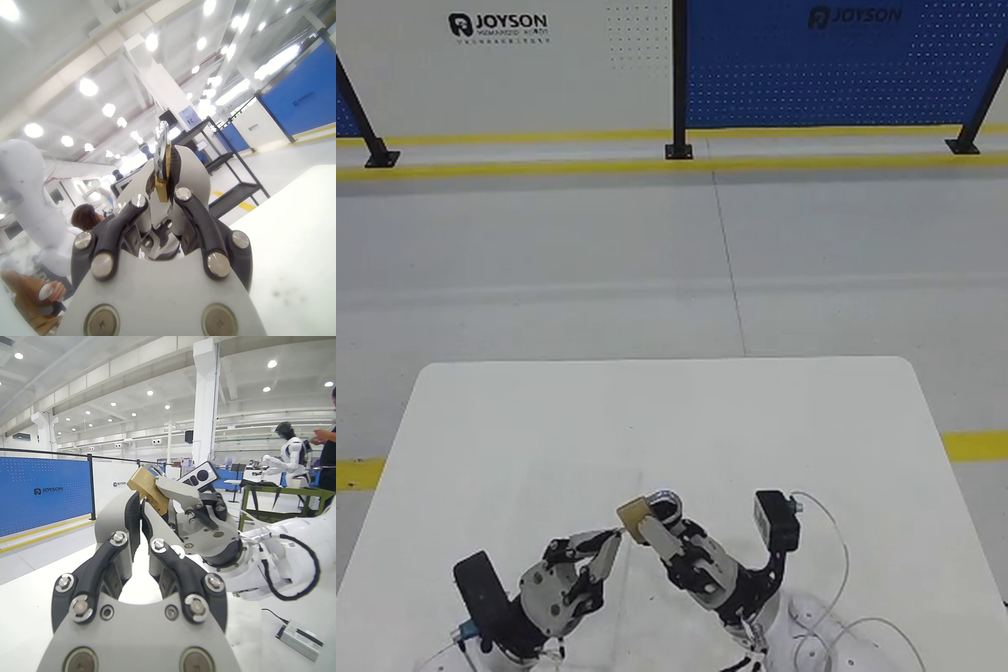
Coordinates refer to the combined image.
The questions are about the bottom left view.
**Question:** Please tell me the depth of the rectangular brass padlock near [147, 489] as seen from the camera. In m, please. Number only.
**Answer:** 0.139

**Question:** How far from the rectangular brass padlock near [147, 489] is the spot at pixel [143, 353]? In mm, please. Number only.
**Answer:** 4791

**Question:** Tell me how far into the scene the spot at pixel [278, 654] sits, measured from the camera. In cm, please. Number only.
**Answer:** 80.8

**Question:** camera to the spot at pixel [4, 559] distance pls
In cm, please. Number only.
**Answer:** 123.2

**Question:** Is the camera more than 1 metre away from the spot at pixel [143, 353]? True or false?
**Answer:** True.

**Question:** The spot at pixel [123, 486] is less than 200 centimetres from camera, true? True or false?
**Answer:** False.

